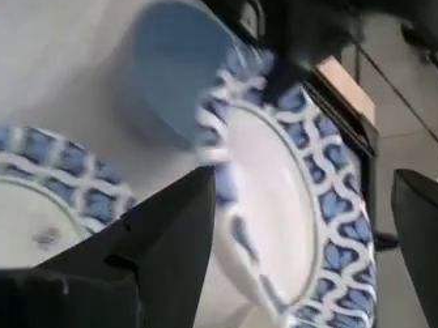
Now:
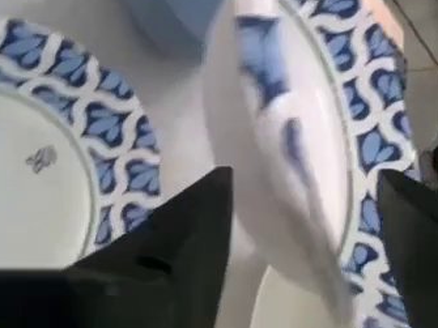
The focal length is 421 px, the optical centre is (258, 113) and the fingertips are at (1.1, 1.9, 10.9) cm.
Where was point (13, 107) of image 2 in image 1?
[28, 195]
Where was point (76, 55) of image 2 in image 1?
[77, 152]
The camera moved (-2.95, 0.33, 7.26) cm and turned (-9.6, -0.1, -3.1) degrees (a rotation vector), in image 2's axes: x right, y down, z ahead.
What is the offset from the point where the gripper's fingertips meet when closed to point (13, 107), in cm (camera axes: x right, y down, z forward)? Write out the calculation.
Match in image 1: (28, 195)
Lens distortion: small
With the camera's turn undone = (28, 195) rotated by (9.6, 0.1, 3.1) degrees = (30, 111)
Shift in x = 30 − 13 = 17 px
Pixels from centre = 30 − 258 = -228 px
Depth = (focal length × move right − pixels from centre × move ahead) ÷ shift = (421 × (-2.95) − (-228) × 7.26) ÷ 17 = (-1241.95 − (-1655.28)) ÷ 17 = 413.33 ÷ 17 = 24.3 cm
Right of the camera = (x − centre x) × depth ÷ focal length = (13 − 258) × 24.3 ÷ 421 = -14.1 cm
Down from the camera = (y − centre y) × depth ÷ focal length = (107 − 113) × 24.3 ÷ 421 = -0.3 cm
From the fingertips = (right, down, depth) − fingertips = (-14.1, -0.3, 24.3) − (1.1, 1.9, 10.9) = (-15.2, -2.2, 13.4) cm
Between the fingers? no
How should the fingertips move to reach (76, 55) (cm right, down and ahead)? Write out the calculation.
Match in image 1: (77, 152)
Lens distortion: small, but the shift is too small to rely on once the turn is undone
Estimated depth ≈ 25.7 cm
Right of the camera = (x − centre x) × depth ÷ focal length = (76 − 258) × 25.7 ÷ 421 = -11.1 cm
Down from the camera = (y − centre y) × depth ÷ focal length = (55 − 113) × 25.7 ÷ 421 = -3.5 cm
From the fingertips = (right, down, depth) − fingertips = (-11.1, -3.5, 25.7) − (1.1, 1.9, 10.9) = (-12.2, -5.4, 14.8) cm
Between the fingers? no
